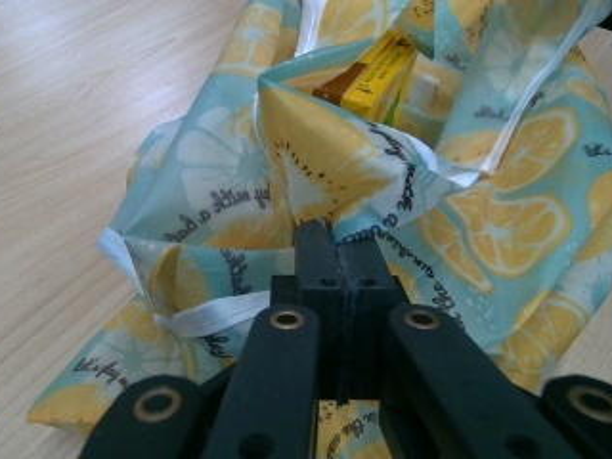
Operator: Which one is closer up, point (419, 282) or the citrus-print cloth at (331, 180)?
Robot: citrus-print cloth at (331, 180)
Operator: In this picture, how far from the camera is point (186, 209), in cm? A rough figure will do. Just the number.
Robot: 14
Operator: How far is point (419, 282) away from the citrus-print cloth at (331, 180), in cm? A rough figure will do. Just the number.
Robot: 5
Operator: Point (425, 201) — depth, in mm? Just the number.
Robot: 112
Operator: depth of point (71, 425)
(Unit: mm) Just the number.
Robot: 157
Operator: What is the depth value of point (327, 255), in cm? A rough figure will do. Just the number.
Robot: 9
